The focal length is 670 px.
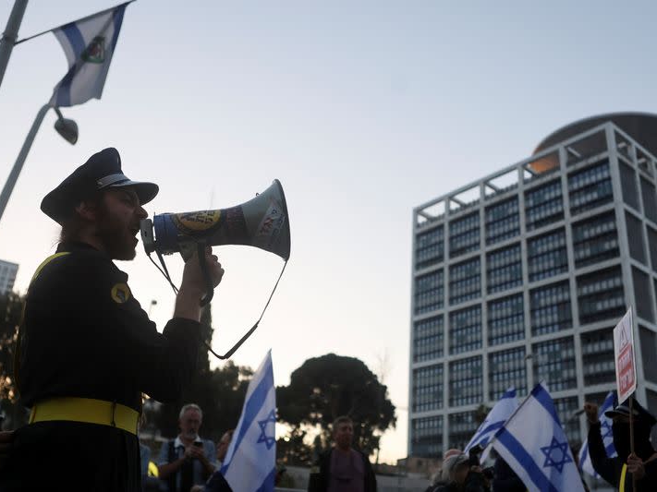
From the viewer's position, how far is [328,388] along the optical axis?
57282 mm

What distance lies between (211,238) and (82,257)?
39 centimetres

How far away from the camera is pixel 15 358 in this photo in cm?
205

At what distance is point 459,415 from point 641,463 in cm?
7408

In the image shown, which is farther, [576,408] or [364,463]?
[576,408]

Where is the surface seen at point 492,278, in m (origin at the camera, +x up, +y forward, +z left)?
(-3.79, 78.35, -19.25)

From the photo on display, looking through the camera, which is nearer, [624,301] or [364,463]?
[364,463]

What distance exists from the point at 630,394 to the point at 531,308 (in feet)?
231

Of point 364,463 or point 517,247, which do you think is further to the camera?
point 517,247

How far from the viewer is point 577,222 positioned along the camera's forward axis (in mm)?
71249

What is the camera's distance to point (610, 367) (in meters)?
62.0

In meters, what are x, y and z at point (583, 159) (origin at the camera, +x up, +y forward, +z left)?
(9.58, 73.80, -28.14)

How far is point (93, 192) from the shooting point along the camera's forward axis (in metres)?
2.11

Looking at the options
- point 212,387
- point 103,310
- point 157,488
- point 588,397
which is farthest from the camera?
point 588,397

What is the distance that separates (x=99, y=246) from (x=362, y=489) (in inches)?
208

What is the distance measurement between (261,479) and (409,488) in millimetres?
26146

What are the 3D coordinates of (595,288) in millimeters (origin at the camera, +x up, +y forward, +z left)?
(-4283, 67372, -26898)

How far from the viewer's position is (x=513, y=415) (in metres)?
7.35

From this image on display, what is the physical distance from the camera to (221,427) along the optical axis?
135ft

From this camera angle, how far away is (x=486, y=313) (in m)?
77.4

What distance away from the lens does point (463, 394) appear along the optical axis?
75990mm

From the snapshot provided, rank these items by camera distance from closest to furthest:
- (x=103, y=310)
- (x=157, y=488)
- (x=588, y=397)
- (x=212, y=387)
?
(x=103, y=310), (x=157, y=488), (x=212, y=387), (x=588, y=397)

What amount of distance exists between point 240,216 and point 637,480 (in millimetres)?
4071
